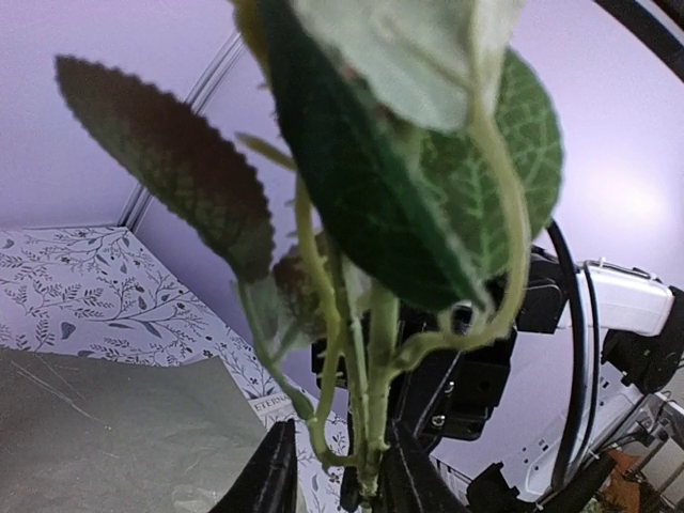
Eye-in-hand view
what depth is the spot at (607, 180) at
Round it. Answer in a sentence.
Measured from the camera, the spot at (607, 180) is 50 centimeters away.
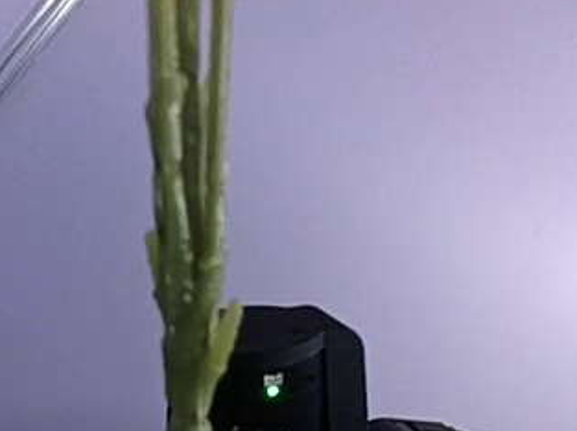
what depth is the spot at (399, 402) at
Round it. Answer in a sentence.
Measured from the camera, the spot at (399, 402) is 61 centimeters away.
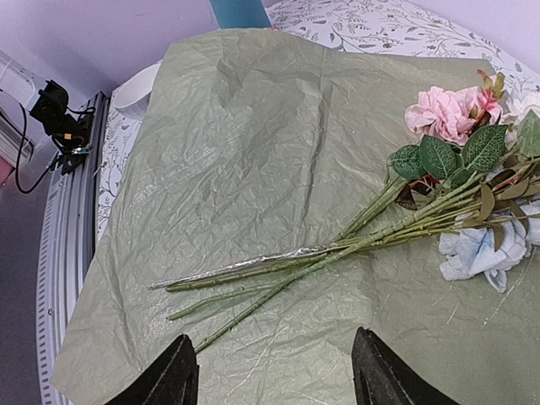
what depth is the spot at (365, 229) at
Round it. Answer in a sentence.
Measured from the camera, the spot at (365, 229) is 25 centimeters away.
